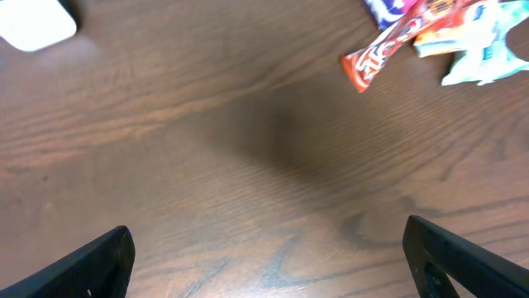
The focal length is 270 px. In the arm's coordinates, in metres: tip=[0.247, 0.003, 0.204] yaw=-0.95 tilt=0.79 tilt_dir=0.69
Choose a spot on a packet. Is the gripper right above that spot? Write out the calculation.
Packet: pixel (485, 64)
Where the gripper would land: (274, 247)
Gap right in the image: about 0.245 m
Gap up in the image: about 0.200 m
Image right, in the arm's axes = (cos(yaw), sin(yaw)) = (cos(-0.95), sin(-0.95)) = (0.582, -0.813)
Image up, in the arm's axes = (-sin(yaw), cos(yaw)) = (0.813, 0.582)
Move = gap right * image right + gap up * image up = 0.245 * (0.582, -0.813) + 0.200 * (0.813, 0.582) = (0.305, -0.083) m
Target = tip + move = (0.247, 0.003) + (0.305, -0.083) = (0.552, -0.080) m
Distance to move = sqrt(0.305^2 + (-0.083)^2) = 0.316 m
Lined up (within 0.02 m)? 0.316 >= 0.02, so no
